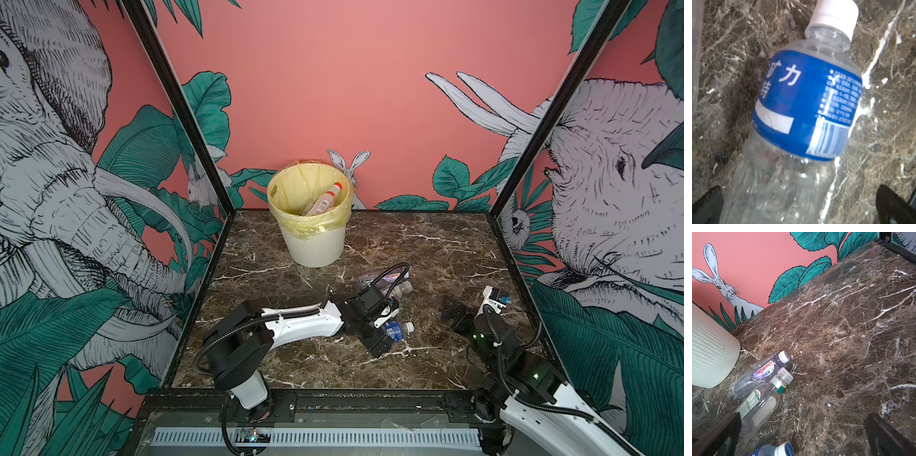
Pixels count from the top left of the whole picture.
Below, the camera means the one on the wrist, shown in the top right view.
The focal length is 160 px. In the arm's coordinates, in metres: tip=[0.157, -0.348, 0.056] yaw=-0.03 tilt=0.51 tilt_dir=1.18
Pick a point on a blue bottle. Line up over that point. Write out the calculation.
Blue bottle: pixel (806, 105)
Going straight down, the gripper lands at: (787, 166)
Error right in the picture ≈ 0.001 m
Error up in the picture ≈ 0.051 m
Picture right, in the arm's axes = (cos(yaw), sin(yaw)) = (cos(-0.03), sin(-0.03)) = (1.000, -0.030)
Picture up, in the arm's axes = (-sin(yaw), cos(yaw)) = (0.030, 1.000)
Move = error right × picture right + error up × picture up = 0.001 × (1.000, -0.030) + 0.051 × (0.030, 1.000) = (0.003, 0.051) m
Goal = tip + move = (0.157, -0.348) + (0.003, 0.051) = (0.160, -0.297) m
Distance to move = √(0.003² + 0.051²) = 0.051 m
Lined up before the move (within 0.02 m)? 0.051 ≥ 0.02, so no
